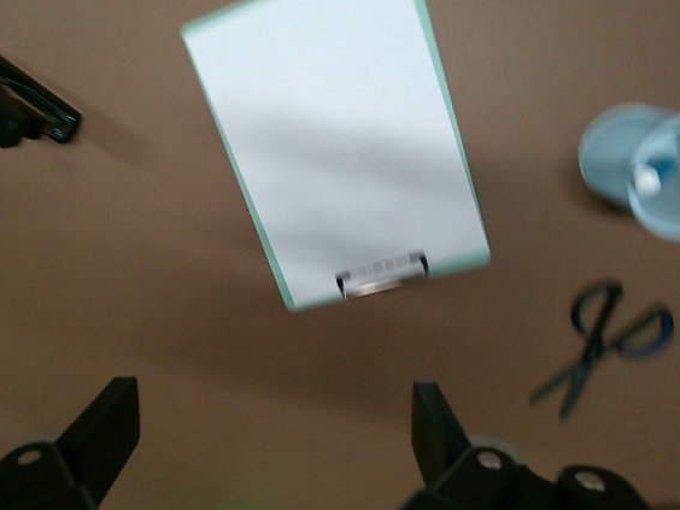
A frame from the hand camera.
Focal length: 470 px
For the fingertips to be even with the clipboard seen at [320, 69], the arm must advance 29.6 centimeters.
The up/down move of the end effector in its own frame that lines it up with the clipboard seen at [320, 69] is 17.1 centimeters up.
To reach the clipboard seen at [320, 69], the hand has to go right.
